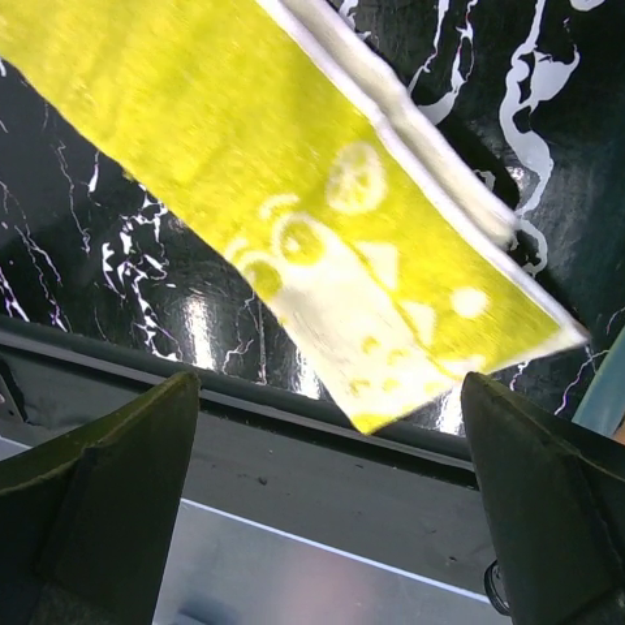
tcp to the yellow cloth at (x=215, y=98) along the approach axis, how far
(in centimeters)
Looks like 14 cm.
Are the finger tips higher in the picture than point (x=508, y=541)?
Yes.
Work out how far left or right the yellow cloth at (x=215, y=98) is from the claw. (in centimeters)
It comes to 5 cm left.
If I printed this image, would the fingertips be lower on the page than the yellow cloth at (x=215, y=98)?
Yes.
